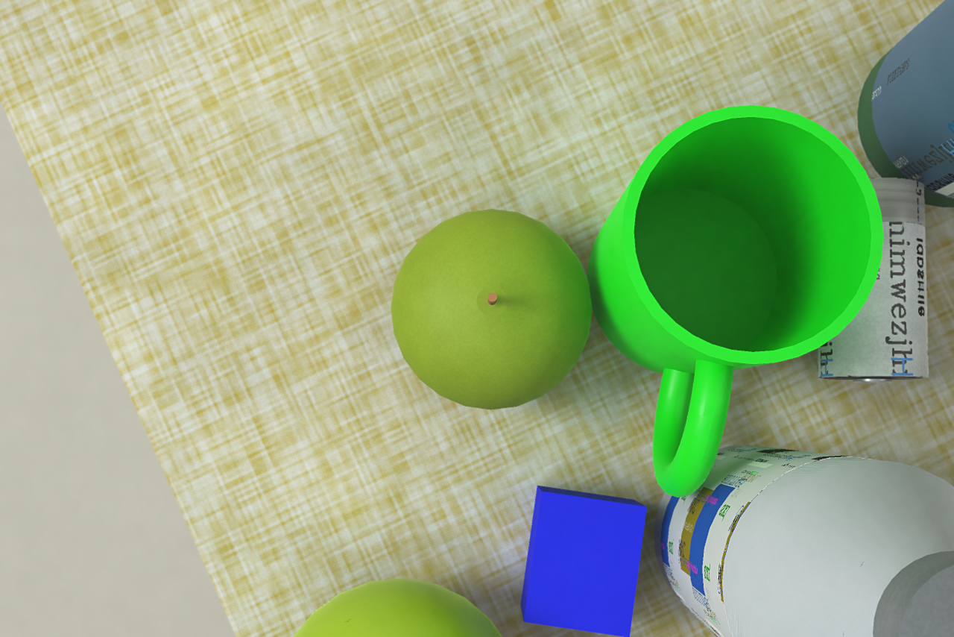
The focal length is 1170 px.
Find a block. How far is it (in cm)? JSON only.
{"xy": [583, 561], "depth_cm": 35.2}
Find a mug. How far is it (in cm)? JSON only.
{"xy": [731, 265], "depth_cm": 38.6}
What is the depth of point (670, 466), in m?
0.32
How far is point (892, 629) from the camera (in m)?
0.20
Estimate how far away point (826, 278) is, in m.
0.33
